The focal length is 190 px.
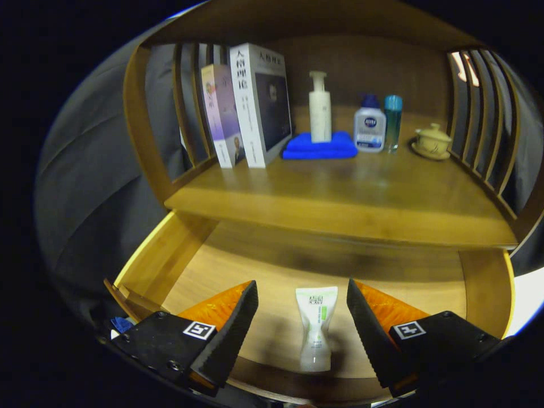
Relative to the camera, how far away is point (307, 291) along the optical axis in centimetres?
22.2

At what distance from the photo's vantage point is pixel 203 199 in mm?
267

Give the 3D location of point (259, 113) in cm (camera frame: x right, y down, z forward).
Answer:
(-2.7, -17.0, 27.1)

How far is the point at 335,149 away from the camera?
0.308 metres

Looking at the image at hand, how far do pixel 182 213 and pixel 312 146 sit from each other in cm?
26.8

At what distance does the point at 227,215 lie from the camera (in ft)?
0.735

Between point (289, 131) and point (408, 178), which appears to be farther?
point (289, 131)

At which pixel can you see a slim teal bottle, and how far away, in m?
[392, 121], 0.272 m

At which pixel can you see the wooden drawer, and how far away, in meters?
[154,266], 0.240 meters

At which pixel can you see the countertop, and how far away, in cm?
(347,198), 20.9 cm

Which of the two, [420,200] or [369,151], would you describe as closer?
[420,200]

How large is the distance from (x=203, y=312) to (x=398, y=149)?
447mm

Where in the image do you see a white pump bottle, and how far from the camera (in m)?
(319,107), 0.310 m

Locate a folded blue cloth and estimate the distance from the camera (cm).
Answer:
[318,146], 31.4 cm

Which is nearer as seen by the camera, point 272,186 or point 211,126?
point 272,186

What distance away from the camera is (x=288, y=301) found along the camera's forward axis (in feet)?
0.728

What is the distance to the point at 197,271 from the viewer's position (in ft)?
0.947

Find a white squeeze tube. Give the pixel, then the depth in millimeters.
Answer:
(316, 329), 161 millimeters

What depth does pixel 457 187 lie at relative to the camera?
180 millimetres

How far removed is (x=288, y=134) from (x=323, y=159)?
0.129 metres

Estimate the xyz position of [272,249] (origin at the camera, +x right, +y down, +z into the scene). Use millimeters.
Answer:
(0, 87, 307)

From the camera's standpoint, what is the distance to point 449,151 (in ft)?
0.895

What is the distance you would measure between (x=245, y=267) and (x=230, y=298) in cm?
17.6
